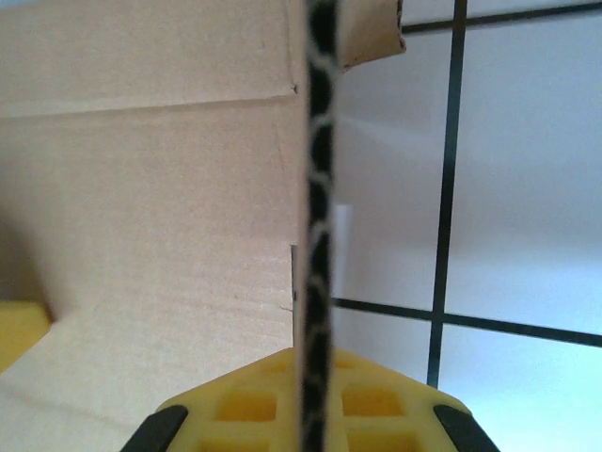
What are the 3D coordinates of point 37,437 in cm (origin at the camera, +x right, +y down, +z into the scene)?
(-15.7, 12.4, 22.0)

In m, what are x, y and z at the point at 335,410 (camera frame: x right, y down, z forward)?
(0.006, 0.030, 0.061)

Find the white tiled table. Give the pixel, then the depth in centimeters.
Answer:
(528, 188), 11.8 centimeters

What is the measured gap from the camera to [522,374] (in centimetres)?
12.4

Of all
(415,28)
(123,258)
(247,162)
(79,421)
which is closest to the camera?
(415,28)

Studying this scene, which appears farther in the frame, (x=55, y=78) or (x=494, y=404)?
(x=55, y=78)

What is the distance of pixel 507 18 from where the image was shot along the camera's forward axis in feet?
0.382

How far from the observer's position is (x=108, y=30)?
17.2cm

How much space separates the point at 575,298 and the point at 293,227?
97 mm

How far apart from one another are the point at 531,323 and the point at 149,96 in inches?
6.99

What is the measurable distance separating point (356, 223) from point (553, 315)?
0.071 m

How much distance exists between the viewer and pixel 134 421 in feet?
0.622

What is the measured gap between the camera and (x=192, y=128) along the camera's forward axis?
0.161 metres

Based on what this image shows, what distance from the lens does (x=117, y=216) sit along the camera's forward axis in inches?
7.12

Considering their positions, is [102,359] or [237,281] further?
[102,359]

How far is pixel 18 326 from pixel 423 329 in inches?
7.49

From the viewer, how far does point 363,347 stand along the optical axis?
0.143 metres

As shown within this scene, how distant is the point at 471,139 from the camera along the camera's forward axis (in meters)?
0.123
